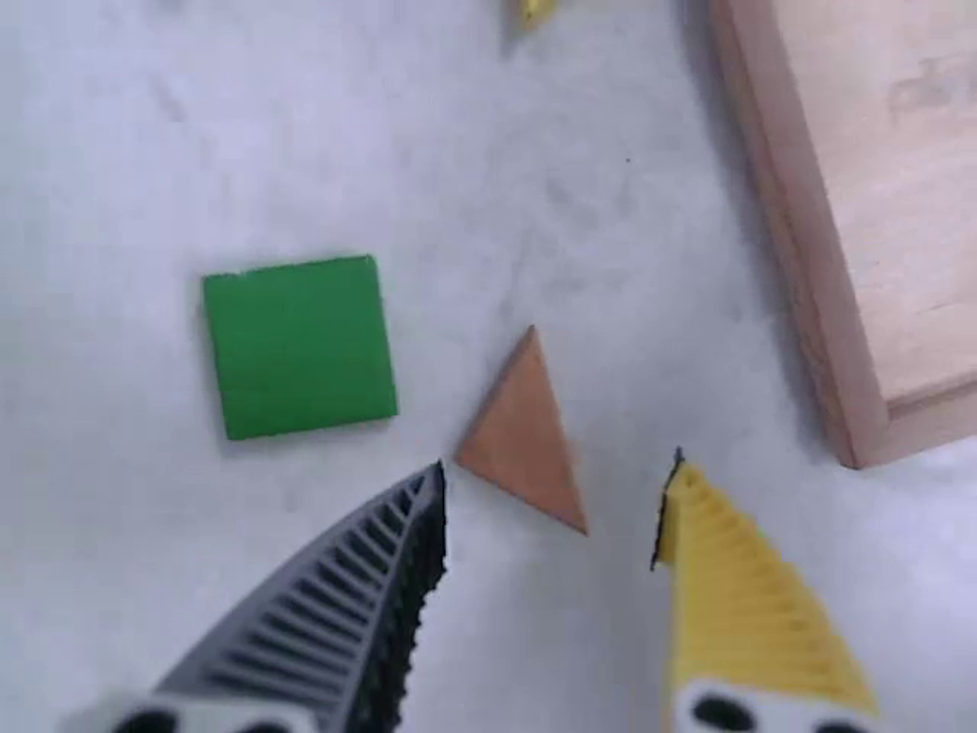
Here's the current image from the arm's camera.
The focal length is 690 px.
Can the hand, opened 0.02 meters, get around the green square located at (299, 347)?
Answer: No.
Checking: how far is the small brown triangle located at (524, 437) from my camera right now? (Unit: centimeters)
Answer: 14.8 centimeters.
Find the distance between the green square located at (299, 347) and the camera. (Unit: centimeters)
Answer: 14.0 centimeters.
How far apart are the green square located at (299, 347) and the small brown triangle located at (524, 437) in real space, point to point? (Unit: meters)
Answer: 0.051 meters.
